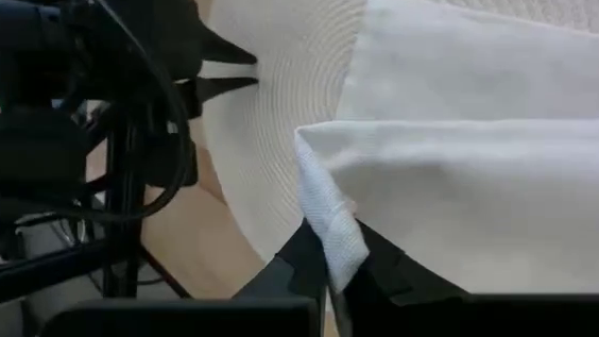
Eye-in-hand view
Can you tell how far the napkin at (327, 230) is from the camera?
3.4 inches

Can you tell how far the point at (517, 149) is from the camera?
7.5 inches

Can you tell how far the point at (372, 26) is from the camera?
9.4 inches

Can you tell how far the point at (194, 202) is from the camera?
16.1 inches

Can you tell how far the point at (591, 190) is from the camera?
6.9 inches

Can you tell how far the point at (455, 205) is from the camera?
8.4 inches

